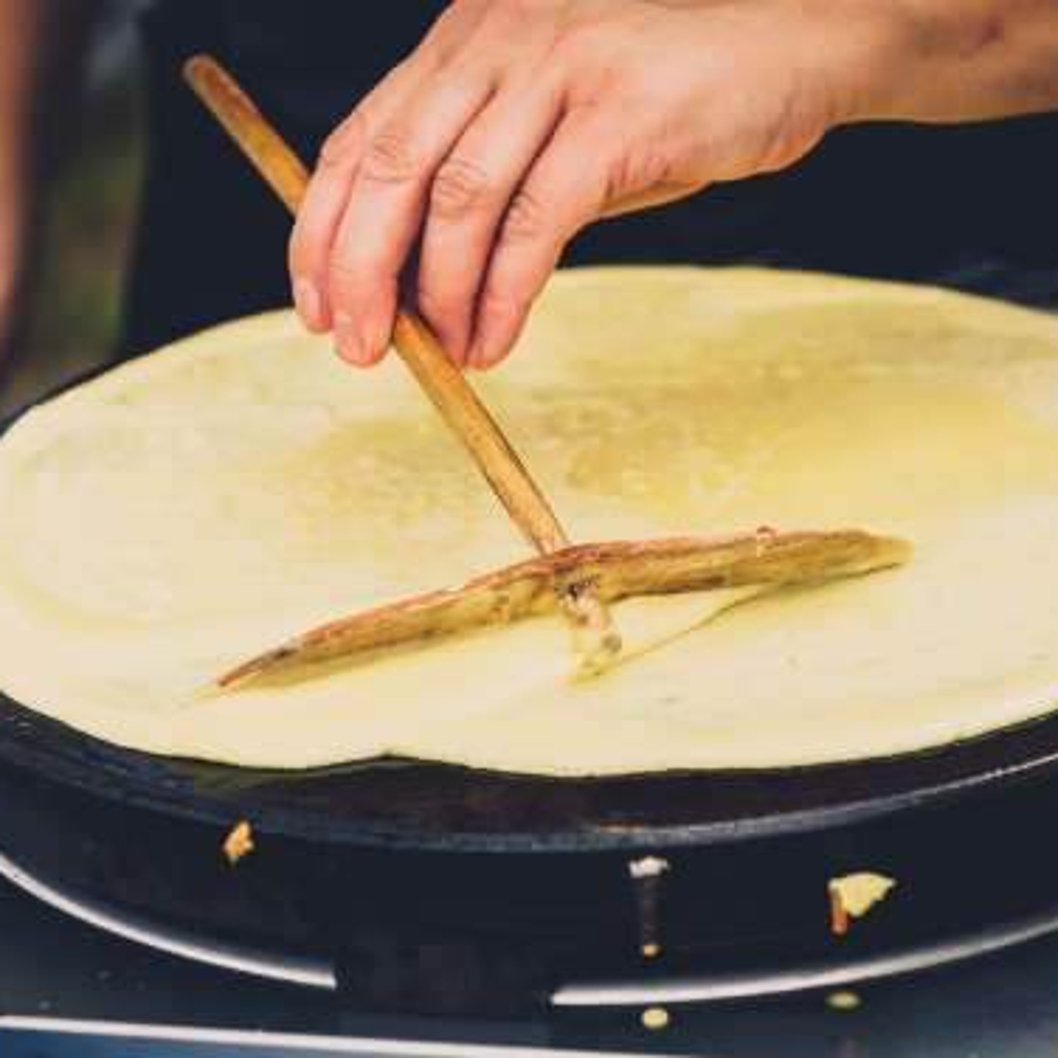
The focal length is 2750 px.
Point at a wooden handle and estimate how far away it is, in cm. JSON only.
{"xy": [412, 347], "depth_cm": 78.6}
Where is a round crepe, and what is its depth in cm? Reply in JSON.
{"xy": [626, 437], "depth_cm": 88.3}
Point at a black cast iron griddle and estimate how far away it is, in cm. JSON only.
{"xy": [572, 845], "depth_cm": 65.6}
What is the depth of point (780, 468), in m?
0.851
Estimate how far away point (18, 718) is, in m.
0.719
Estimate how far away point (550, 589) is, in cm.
74.0
